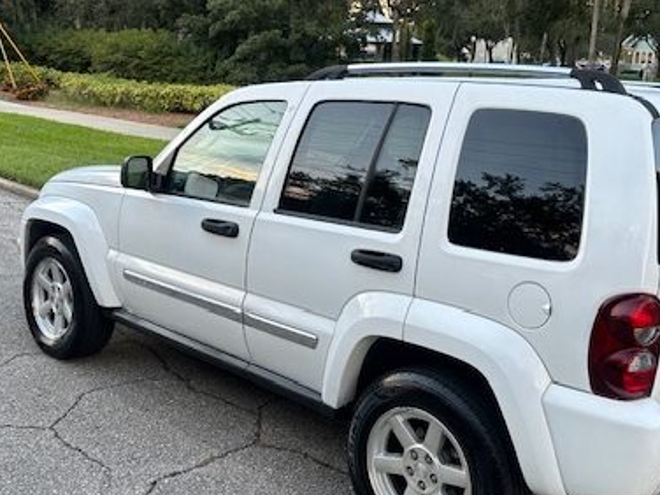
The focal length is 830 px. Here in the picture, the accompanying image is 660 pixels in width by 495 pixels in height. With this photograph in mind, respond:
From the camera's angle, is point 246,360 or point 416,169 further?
point 246,360

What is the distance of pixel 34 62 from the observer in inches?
1082

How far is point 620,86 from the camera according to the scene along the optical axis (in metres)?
2.79

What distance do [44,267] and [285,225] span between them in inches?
81.0

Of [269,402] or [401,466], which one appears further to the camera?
[269,402]

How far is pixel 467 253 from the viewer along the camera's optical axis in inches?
111

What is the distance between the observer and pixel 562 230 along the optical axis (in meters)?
2.63

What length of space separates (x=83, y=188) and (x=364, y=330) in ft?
7.49

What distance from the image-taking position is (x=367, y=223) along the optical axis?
3.17m

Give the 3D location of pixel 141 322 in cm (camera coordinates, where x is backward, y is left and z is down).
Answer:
(-434, 98, 39)

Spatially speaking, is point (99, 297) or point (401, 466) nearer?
point (401, 466)

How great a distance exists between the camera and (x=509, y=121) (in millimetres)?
2844

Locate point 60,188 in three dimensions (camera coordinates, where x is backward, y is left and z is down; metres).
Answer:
(-4.86, 1.56, -0.34)

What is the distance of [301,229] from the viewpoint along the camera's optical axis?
338 cm

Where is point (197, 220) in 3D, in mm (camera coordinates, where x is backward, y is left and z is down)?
(-3879, 616, -127)

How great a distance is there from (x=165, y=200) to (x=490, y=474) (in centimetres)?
212

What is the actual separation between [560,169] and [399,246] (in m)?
0.65

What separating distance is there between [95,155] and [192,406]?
27.5 feet

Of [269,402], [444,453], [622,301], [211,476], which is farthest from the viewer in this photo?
[269,402]

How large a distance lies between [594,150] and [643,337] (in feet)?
1.99

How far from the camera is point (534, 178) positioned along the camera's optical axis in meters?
2.74

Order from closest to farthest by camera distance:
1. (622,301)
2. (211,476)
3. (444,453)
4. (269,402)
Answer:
(622,301), (444,453), (211,476), (269,402)

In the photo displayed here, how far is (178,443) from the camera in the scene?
3.88 meters
